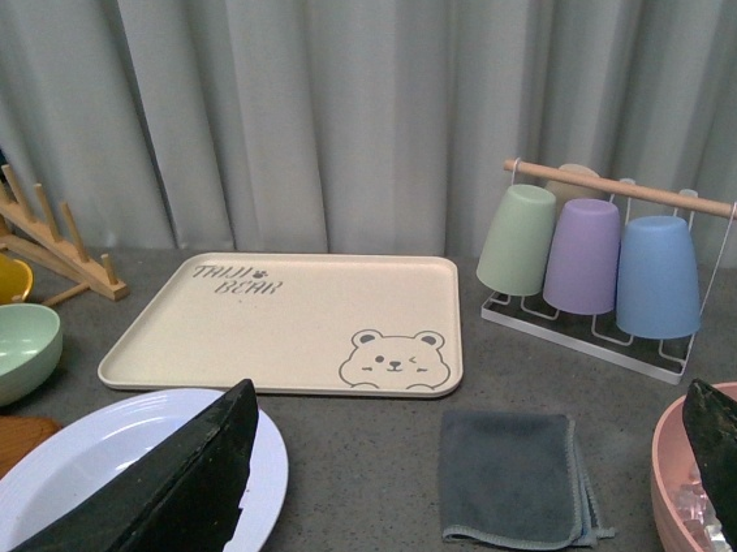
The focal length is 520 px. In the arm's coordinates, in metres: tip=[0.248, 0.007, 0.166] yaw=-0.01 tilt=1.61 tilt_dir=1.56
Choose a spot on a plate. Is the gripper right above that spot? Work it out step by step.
Plate: pixel (80, 471)
Spot straight below the gripper: below the picture
Offset right in the picture: about -0.284 m
Offset up in the picture: about 0.209 m
Picture right, in the arm's axes = (cos(yaw), sin(yaw)) = (cos(-0.01), sin(-0.01)) = (1.000, -0.010)
Picture up, in the arm's axes = (-sin(yaw), cos(yaw)) = (0.010, 1.000)
Move = offset right * picture right + offset up * picture up = -0.284 * (1.000, -0.010) + 0.209 * (0.010, 1.000) = (-0.282, 0.212) m
Goal = tip + move = (0.248, 0.007) + (-0.282, 0.212) = (-0.034, 0.219) m
Distance to move = sqrt((-0.282)^2 + 0.212^2) = 0.353 m
Lined up (within 0.02 m)? 0.353 >= 0.02, so no
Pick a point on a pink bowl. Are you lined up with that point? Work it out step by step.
Pink bowl: pixel (666, 492)
Spot straight below the gripper: below the picture
Offset right in the picture: about 0.143 m
Offset up in the picture: about 0.141 m
Picture right, in the arm's axes = (cos(yaw), sin(yaw)) = (cos(-0.01), sin(-0.01)) = (1.000, -0.010)
Picture up, in the arm's axes = (-sin(yaw), cos(yaw)) = (0.010, 1.000)
Move = offset right * picture right + offset up * picture up = 0.143 * (1.000, -0.010) + 0.141 * (0.010, 1.000) = (0.144, 0.140) m
Goal = tip + move = (0.248, 0.007) + (0.144, 0.140) = (0.392, 0.147) m
Distance to move = sqrt(0.144^2 + 0.140^2) = 0.201 m
Lined up (within 0.02 m)? 0.201 >= 0.02, so no
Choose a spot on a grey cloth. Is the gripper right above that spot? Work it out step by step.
Grey cloth: pixel (511, 474)
Spot straight below the gripper: below the picture
Offset right in the picture: about 0.064 m
Offset up in the picture: about 0.225 m
Picture right, in the arm's axes = (cos(yaw), sin(yaw)) = (cos(-0.01), sin(-0.01)) = (1.000, -0.010)
Picture up, in the arm's axes = (-sin(yaw), cos(yaw)) = (0.010, 1.000)
Move = offset right * picture right + offset up * picture up = 0.064 * (1.000, -0.010) + 0.225 * (0.010, 1.000) = (0.066, 0.224) m
Goal = tip + move = (0.248, 0.007) + (0.066, 0.224) = (0.314, 0.231) m
Distance to move = sqrt(0.066^2 + 0.224^2) = 0.234 m
Lined up (within 0.02 m)? 0.234 >= 0.02, so no
